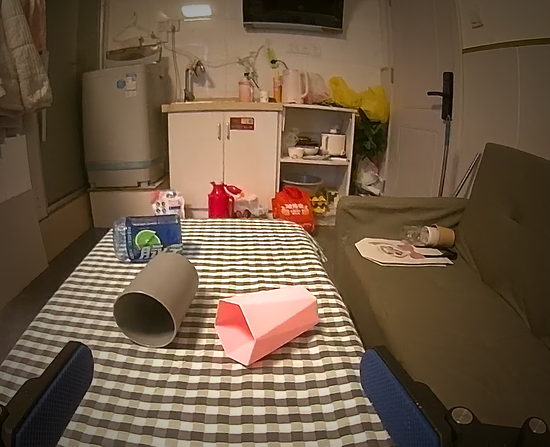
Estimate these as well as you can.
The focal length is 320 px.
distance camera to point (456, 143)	135.4 cm.
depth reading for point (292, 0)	190.5 cm.
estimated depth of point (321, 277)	46.8 cm.
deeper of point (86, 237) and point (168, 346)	Point (86, 237).
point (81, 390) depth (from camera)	7.9 cm.
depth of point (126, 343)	30.3 cm.
